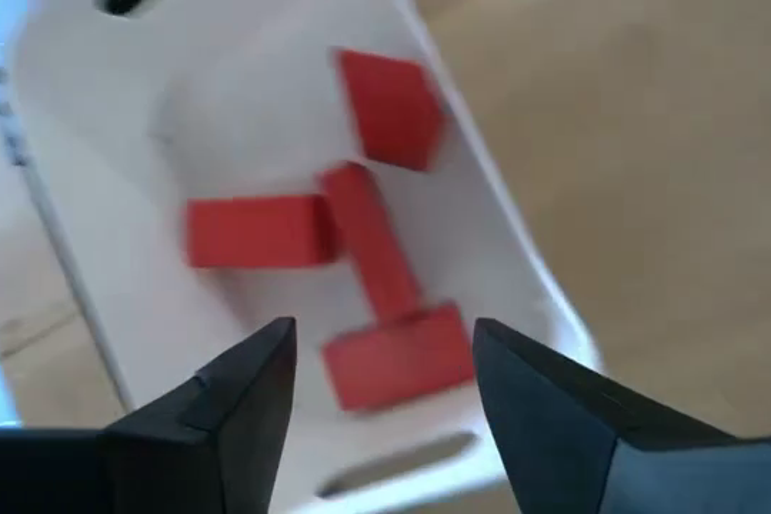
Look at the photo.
Operator: which direction should the gripper slide sideways so it gets farther from the white tray at (180, 102)?
Robot: right
Operator: With the white tray at (180, 102) as the reference, is the red block at (399, 119) to its left or right in the image?
Robot: right
Operator: Would a 10 centimeters forward shift leave the gripper's fingertips short of the red block at (399, 119)?
Robot: no
